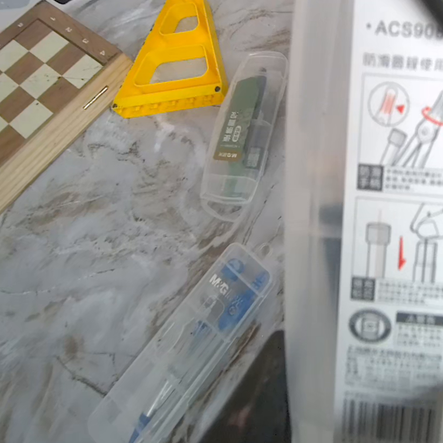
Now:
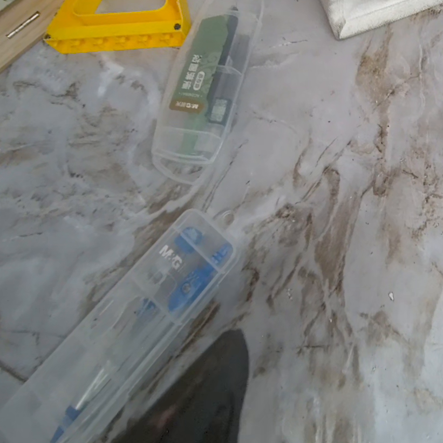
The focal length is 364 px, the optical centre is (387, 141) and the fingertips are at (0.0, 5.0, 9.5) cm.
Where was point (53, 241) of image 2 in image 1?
[123, 276]
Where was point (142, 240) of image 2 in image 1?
[194, 272]
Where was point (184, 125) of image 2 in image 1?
[225, 172]
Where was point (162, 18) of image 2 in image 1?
[204, 83]
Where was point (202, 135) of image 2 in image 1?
[240, 179]
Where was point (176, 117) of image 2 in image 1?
[218, 165]
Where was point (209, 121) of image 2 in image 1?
[246, 167]
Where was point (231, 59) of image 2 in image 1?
[262, 113]
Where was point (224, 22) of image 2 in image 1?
[255, 82]
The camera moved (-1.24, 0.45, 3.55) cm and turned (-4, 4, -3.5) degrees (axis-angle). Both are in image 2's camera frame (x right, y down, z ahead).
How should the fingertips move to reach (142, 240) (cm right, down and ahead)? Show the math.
Match in image 1: (194, 272)
Lens distortion: small
Without the rotation = (194, 272) rotated by (4, -4, 3.5) degrees = (158, 236)
Shift in x = 158 - 142 = 16 px
Pixels from centre = 158 - 387 = -229 px
Depth = (focal length · move right - pixels from centre · move ahead) / shift = (364 · (-1.24) - (-229) · 3.55) / 16 = (-451.36 - (-812.95)) / 16 = 361.59 / 16 = 22.6 cm
Right of the camera ≈ -15.2 cm
Down from the camera ≈ 5.8 cm
From the fingertips = (right, down, depth) - fingertips = (-15.2, 5.8, 22.6) - (0.0, 5.0, 9.5) = (-15.2, 0.8, 13.1) cm
Between the fingers? no
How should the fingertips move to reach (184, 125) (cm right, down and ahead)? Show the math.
Match in image 1: (225, 172)
Lens distortion: small, but non-square pixels can throw off triangulation
Depth by eye ≈ 22.8 cm
Right of the camera = (x - centre x) · depth / focal length = (184 - 387) · 22.8 / 364 = -12.7 cm
Down from the camera = (y - centre y) · depth / focal length = (125 - 141) · 22.8 / 364 = -1.0 cm
From the fingertips = (right, down, depth) - fingertips = (-12.7, -1.0, 22.8) - (0.0, 5.0, 9.5) = (-12.7, -6.0, 13.3) cm
Between the fingers? no
